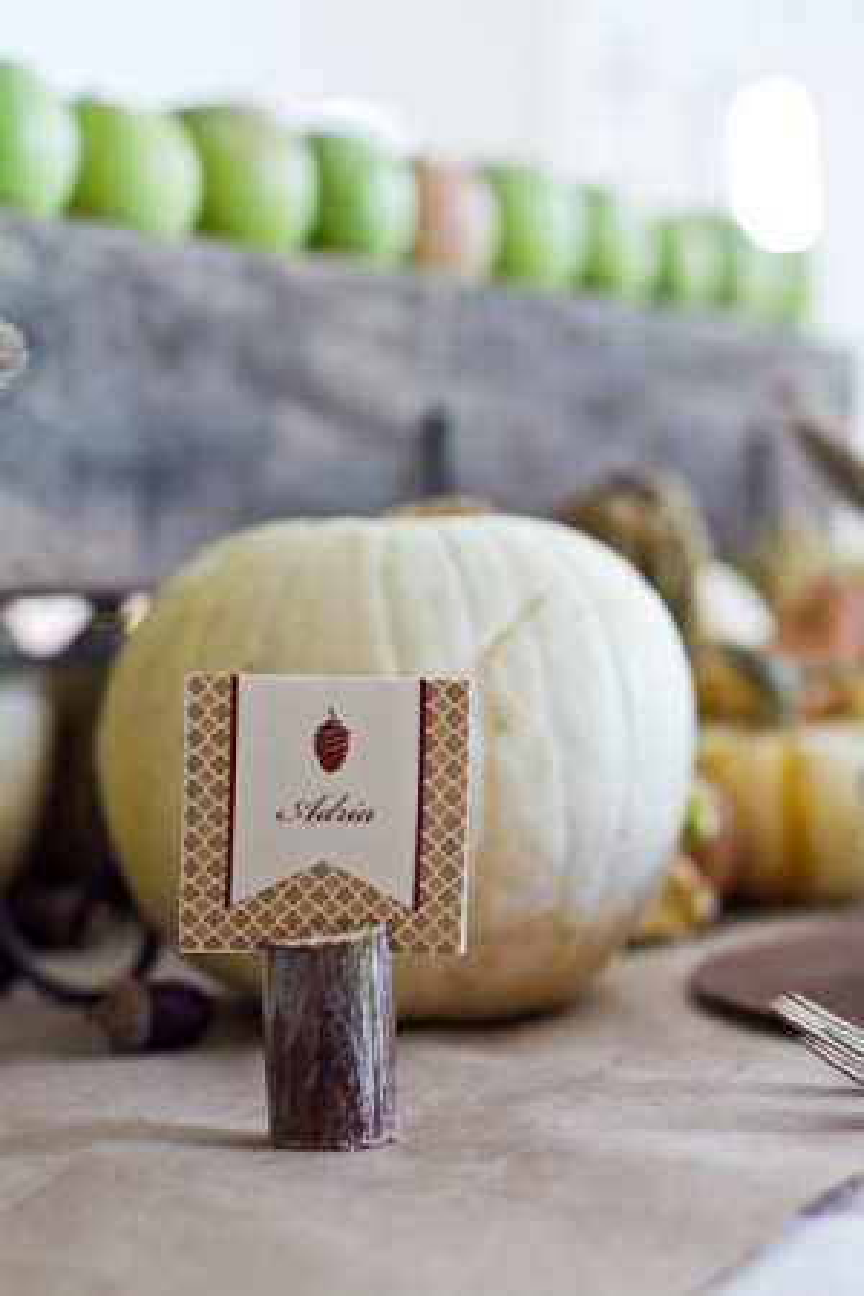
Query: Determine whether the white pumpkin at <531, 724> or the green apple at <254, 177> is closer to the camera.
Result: white pumpkin
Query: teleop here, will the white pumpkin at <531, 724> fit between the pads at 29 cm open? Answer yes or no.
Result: Yes.
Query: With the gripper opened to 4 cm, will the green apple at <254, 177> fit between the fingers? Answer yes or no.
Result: No.
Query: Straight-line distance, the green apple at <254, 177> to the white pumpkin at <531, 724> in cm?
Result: 35.2
